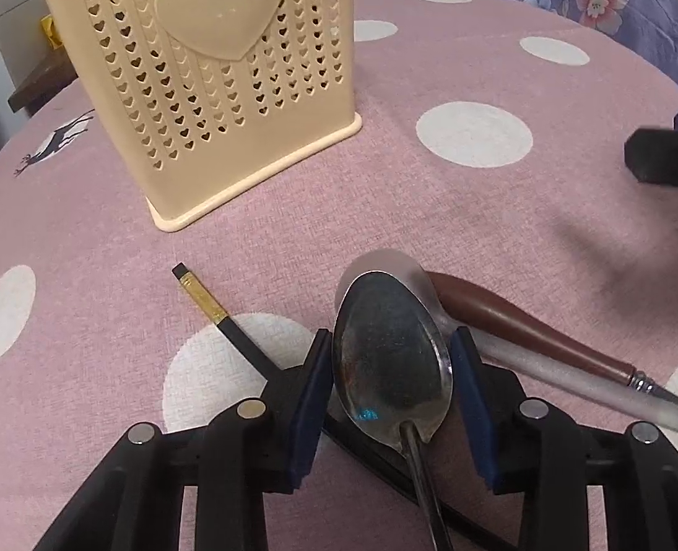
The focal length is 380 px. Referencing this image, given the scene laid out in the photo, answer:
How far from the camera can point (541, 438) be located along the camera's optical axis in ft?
0.210

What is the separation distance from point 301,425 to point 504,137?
0.635 ft

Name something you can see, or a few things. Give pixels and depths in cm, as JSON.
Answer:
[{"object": "black chopstick", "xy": [220, 318], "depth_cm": 14.7}, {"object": "cream utensil holder", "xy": [213, 73], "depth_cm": 14.1}, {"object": "pink tablecloth", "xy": [517, 228], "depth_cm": 15.9}, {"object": "steel spoon", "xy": [390, 361], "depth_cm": 11.1}]

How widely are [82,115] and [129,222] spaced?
233 millimetres

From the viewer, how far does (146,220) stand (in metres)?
0.195

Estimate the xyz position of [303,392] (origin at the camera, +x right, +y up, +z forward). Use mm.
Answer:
(-9, -29, 91)

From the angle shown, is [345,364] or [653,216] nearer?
[345,364]

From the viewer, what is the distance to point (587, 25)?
0.537 meters

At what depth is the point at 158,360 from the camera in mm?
145

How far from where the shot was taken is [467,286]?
0.134 meters

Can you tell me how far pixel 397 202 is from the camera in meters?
0.177

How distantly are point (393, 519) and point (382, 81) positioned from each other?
0.262 metres

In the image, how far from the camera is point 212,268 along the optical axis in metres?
0.169

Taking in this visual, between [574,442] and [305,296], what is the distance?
0.373ft

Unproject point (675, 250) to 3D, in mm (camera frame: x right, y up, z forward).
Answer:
(168, 8, 136)

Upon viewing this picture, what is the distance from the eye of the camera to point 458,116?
213 mm

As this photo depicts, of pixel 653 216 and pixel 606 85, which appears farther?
pixel 606 85

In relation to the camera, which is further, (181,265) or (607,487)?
(181,265)
